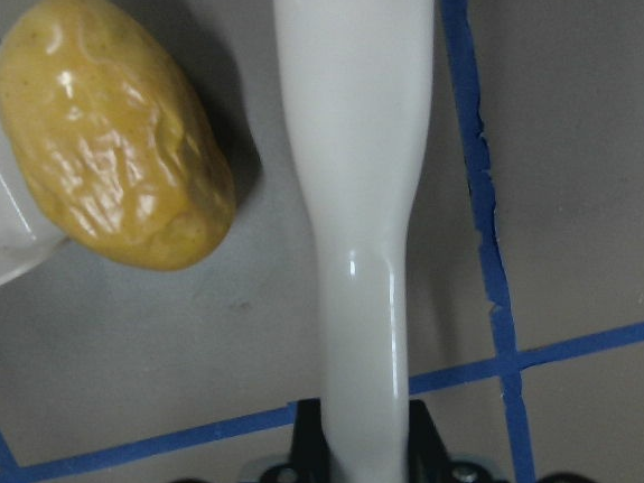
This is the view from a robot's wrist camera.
What distance separates pixel [26, 136] from the camera? Answer in mm. Roughly is fine.
=> 150 millimeters.
What's the range from the camera to pixel [617, 73]? Answer in mm. Roughly is fine.
=> 197 millimeters.
What's the distance from my viewpoint to pixel [113, 216]? Answer in mm. Roughly is fine.
=> 157 millimeters.
